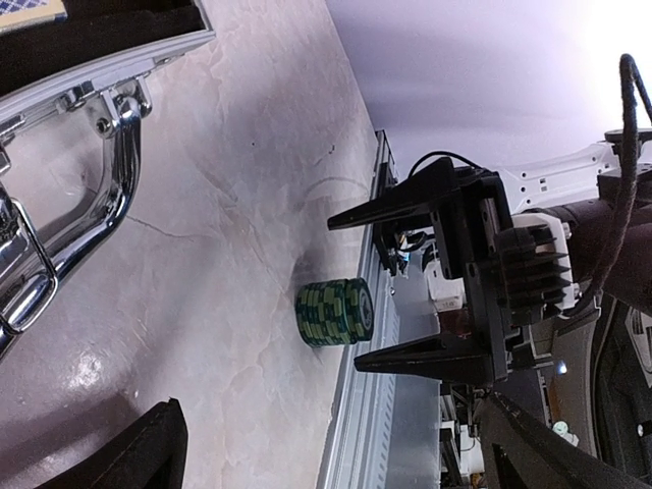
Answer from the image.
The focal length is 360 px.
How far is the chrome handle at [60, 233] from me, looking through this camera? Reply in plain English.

That's 7.8 cm.

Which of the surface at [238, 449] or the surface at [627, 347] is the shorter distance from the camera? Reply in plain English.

Should be the surface at [238, 449].

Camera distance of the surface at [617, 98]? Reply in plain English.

Looks like 48.5 cm.

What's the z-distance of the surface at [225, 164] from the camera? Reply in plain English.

16.7 cm.

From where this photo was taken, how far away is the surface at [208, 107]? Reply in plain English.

Maybe 16.0 cm.

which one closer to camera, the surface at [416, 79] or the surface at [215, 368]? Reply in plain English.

The surface at [215, 368] is nearer the lens.

